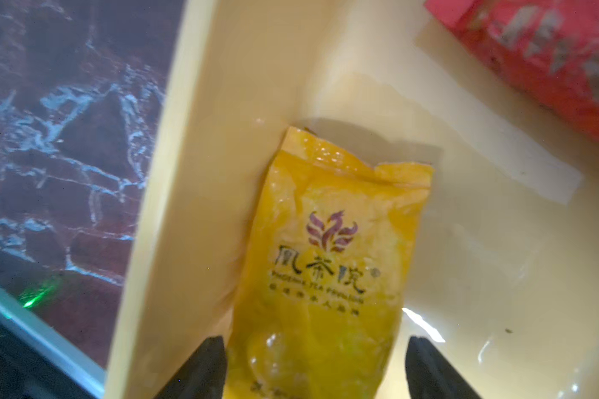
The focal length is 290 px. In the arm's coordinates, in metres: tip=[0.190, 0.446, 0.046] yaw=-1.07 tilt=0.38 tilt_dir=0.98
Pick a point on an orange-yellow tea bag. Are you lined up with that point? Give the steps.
Orange-yellow tea bag: at (332, 255)
Spot straight below the gripper: (315, 352)
Gap right in the image: about 0.006 m
Gap up in the image: about 0.031 m
Image right, in the arm's axes = (cos(yaw), sin(yaw)) = (cos(-1.07), sin(-1.07)) = (0.480, -0.877)
Image up, in the arm's axes = (-sin(yaw), cos(yaw)) = (0.877, 0.480)
Move = gap right * image right + gap up * image up = 0.006 * (0.480, -0.877) + 0.031 * (0.877, 0.480) = (0.030, 0.010) m
Target = tip + move = (0.190, 0.446) + (0.030, 0.010) = (0.220, 0.456) m
Length of the move = sqrt(0.030^2 + 0.010^2) = 0.032 m
Lined up (within 0.02 m)? 0.032 >= 0.02, so no
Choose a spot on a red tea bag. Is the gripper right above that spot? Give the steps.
Red tea bag: at (597, 48)
Spot straight below the gripper: (315, 352)
Gap right in the image: about 0.069 m
Gap up in the image: about 0.086 m
Image right, in the arm's axes = (cos(yaw), sin(yaw)) = (cos(-1.07), sin(-1.07)) = (0.480, -0.877)
Image up, in the arm's axes = (-sin(yaw), cos(yaw)) = (0.877, 0.480)
Move = gap right * image right + gap up * image up = 0.069 * (0.480, -0.877) + 0.086 * (0.877, 0.480) = (0.109, -0.019) m
Target = tip + move = (0.190, 0.446) + (0.109, -0.019) = (0.299, 0.427) m
Length of the move = sqrt(0.109^2 + (-0.019)^2) = 0.111 m
Lined up (within 0.02 m)? 0.111 >= 0.02, so no
